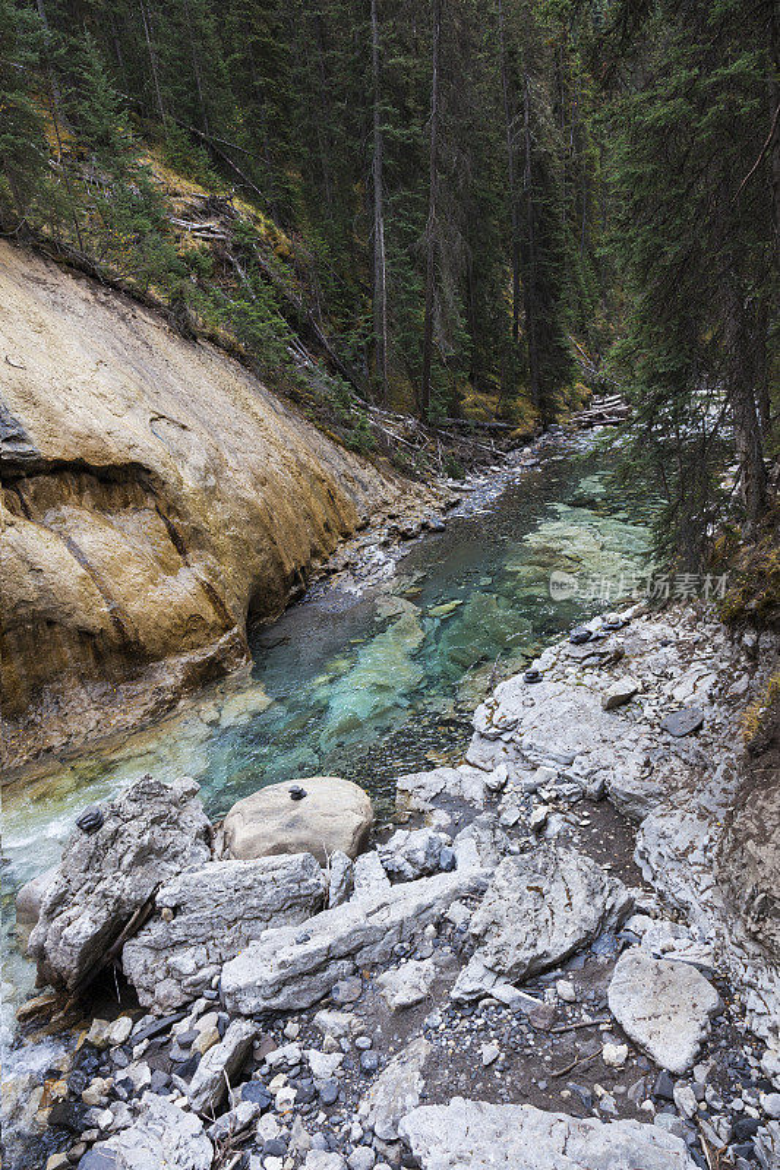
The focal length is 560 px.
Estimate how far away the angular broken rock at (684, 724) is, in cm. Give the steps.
Edge pixels: (661, 729), (704, 716)
Real size ≈ 38.5 cm
Size in the image = √((704 − 661)² + (729 − 716)²) = 45 px
Distance = focal length × real size / size in the image = 560 × 38.5 / 45 = 479.1 cm
